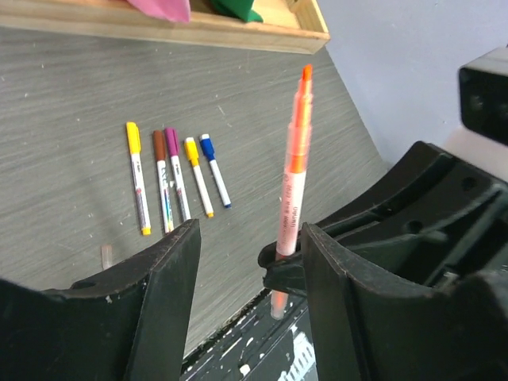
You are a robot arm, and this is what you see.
To push the cap at (171, 136) toward the gripper, which side of it should your hand go on, right or left, as seen from the camera?
Answer:
left
If an object sitting exactly at the photo's centre swapped places with the cap at (171, 136), which way would the cap at (171, 136) move, left or right?
Answer:
right
